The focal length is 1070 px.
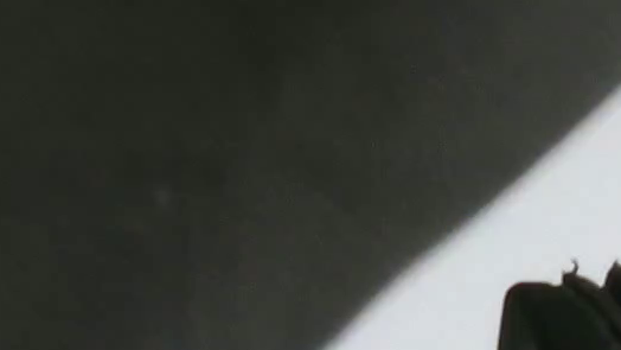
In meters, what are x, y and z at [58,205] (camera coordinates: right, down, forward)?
(-0.057, 0.007, 0.240)

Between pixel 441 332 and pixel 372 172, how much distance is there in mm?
40

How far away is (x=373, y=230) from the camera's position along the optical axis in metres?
0.26

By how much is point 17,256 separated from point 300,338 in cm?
6.7

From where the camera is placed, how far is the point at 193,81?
0.810 ft

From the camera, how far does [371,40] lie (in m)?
0.26

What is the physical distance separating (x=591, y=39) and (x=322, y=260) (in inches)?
3.30

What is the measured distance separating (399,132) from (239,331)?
59 millimetres

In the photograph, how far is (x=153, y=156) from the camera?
0.24 m

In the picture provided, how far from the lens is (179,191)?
0.25 m

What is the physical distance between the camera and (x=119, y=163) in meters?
0.24

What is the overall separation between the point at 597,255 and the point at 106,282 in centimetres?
11.7

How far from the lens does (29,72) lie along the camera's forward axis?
0.24m

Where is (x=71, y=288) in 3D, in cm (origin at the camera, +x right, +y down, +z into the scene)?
(-5.4, 2.6, 24.0)

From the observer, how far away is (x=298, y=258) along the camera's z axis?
25.1 cm

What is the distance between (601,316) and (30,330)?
0.16 metres

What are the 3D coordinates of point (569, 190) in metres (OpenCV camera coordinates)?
(0.061, 0.003, 0.267)

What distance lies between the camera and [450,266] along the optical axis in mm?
259
